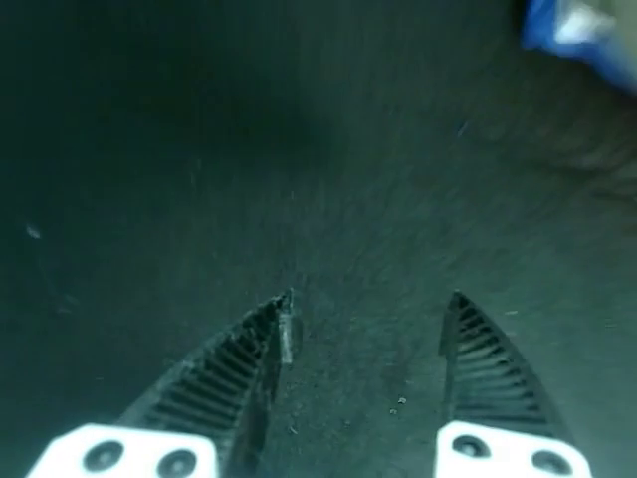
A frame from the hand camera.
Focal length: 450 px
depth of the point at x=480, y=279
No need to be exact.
The camera is 205 mm from the point at x=480, y=279.

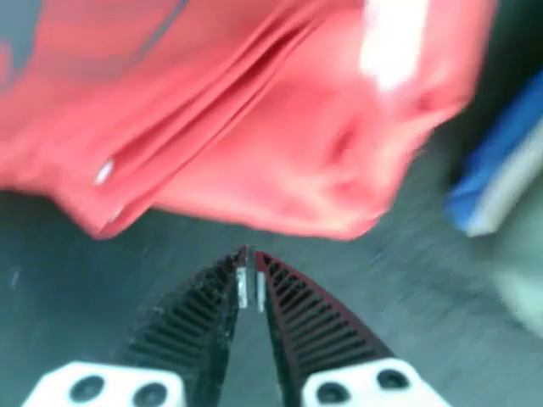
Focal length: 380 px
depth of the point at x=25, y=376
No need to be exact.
The camera is 232 mm from the point at x=25, y=376.

